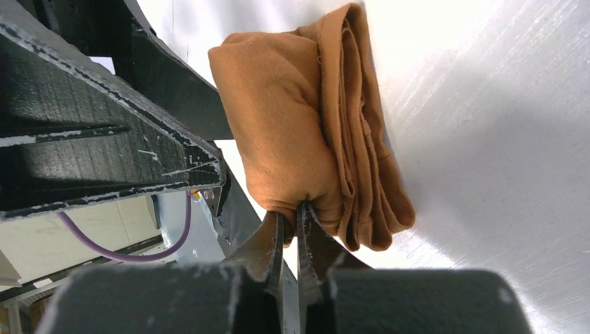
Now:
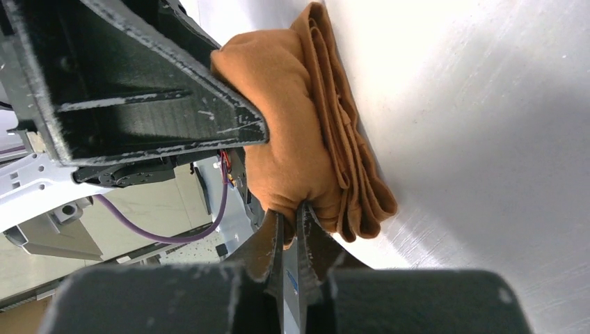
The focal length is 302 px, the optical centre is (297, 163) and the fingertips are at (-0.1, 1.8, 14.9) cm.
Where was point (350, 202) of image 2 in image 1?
[359, 212]
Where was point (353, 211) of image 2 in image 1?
[365, 224]
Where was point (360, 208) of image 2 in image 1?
[372, 220]
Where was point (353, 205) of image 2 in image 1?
[366, 218]
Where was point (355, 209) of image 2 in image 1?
[368, 221]
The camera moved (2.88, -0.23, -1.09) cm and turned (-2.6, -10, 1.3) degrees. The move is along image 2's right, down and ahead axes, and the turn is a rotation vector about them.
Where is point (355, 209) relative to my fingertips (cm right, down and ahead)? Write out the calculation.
In image 1: (368, 221)
Lens distortion: small
With the camera's turn undone = (368, 221) rotated by (2.6, 10, -1.3) degrees = (427, 208)
Disparity in x = 427 - 355 = 72 px
Pixels from centre = 427 - 297 = 130 px
Depth = (focal length * move right - pixels from centre * move ahead) / disparity = (302 * 2.88 - 130 * (-1.09)) / 72 = (869.76 - (-141.7)) / 72 = 1011.46 / 72 = 14.0 cm
Right of the camera = (x - centre x) * depth / focal length = (355 - 297) * 14.0 / 302 = 2.7 cm
Down from the camera = (y - centre y) * depth / focal length = (209 - 163) * 14.0 / 302 = 2.1 cm
From the fingertips = (right, down, depth) - fingertips = (2.7, 2.1, 14.0) - (-0.1, 1.8, 14.9) = (2.8, 0.3, -0.9) cm
Between the fingers? maybe
